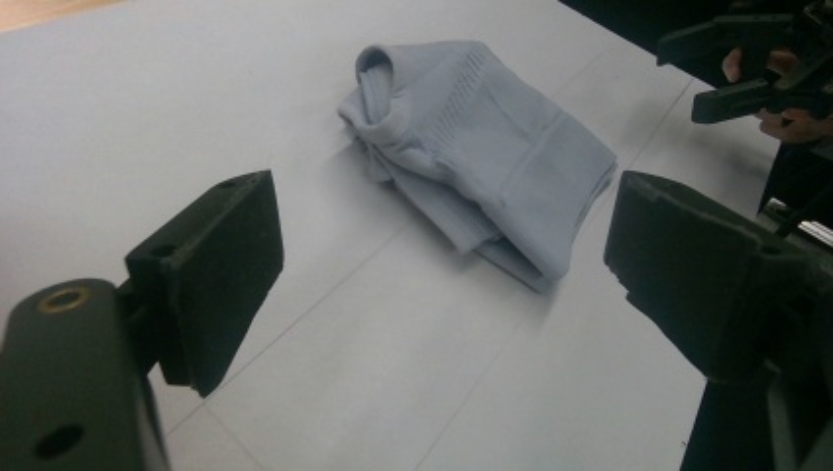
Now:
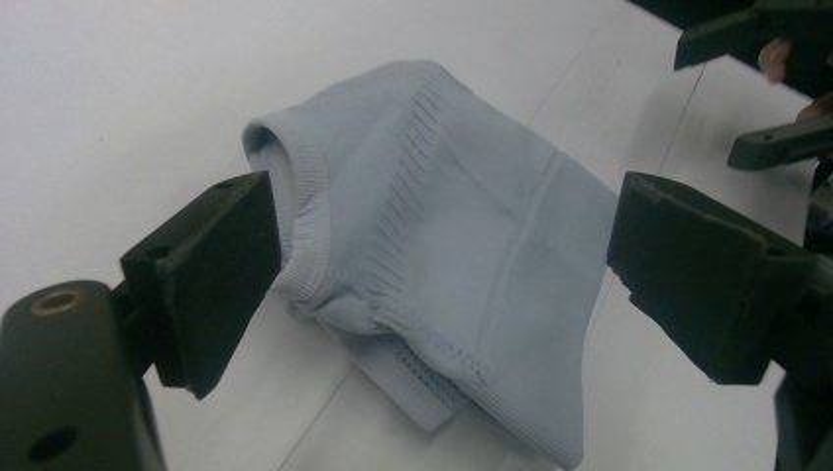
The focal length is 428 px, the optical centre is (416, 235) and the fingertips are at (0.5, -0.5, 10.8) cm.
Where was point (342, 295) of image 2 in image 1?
[415, 147]
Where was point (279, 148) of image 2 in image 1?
[385, 60]
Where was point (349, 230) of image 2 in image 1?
[423, 112]
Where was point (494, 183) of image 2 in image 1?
[516, 116]
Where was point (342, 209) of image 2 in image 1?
[420, 99]
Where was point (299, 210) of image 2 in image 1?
[394, 94]
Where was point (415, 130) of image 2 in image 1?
[466, 71]
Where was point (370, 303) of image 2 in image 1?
[432, 156]
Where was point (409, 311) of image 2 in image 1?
[458, 160]
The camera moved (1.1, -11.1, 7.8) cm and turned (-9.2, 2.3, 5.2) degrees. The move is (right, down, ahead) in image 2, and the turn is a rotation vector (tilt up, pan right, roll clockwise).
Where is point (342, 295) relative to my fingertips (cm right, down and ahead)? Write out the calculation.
Same point in image 1: (415, 147)
Lens distortion: small
With the camera's turn undone = (415, 147) rotated by (9.2, -2.3, -5.2) degrees = (386, 73)
Disparity in y = 73 - 295 = -222 px
Pixels from centre = 73 - 235 = -162 px
Depth = (focal length * move down - pixels from centre * move ahead) / disparity = (428 * (-11.1) - (-162) * 7.8) / (-222) = (-4750.8 - (-1263.6)) / (-222) = -3487.2 / (-222) = 15.7 cm
Right of the camera = (x - centre x) * depth / focal length = (342 - 416) * 15.7 / 428 = -2.7 cm
Down from the camera = (y - centre y) * depth / focal length = (295 - 235) * 15.7 / 428 = 2.2 cm
Offset = (right, down, depth) - fingertips = (-2.7, 2.2, 15.7) - (0.5, -0.5, 10.8) = (-3.2, 2.7, 4.9) cm
Between the fingers? no
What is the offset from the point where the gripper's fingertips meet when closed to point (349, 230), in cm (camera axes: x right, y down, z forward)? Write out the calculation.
Same point in image 1: (423, 112)
Lens distortion: small
With the camera's turn undone = (423, 112) rotated by (9.2, -2.3, -5.2) degrees = (391, 34)
Disparity in y = 34 - 230 = -196 px
Pixels from centre = 34 - 235 = -201 px
Depth = (focal length * move down - pixels from centre * move ahead) / disparity = (428 * (-11.1) - (-201) * 7.8) / (-196) = (-4750.8 - (-1567.8)) / (-196) = -3183 / (-196) = 16.2 cm
Right of the camera = (x - centre x) * depth / focal length = (349 - 416) * 16.2 / 428 = -2.5 cm
Down from the camera = (y - centre y) * depth / focal length = (230 - 235) * 16.2 / 428 = -0.2 cm
Offset = (right, down, depth) - fingertips = (-2.5, -0.2, 16.2) - (0.5, -0.5, 10.8) = (-3.0, 0.3, 5.4) cm
Between the fingers? no
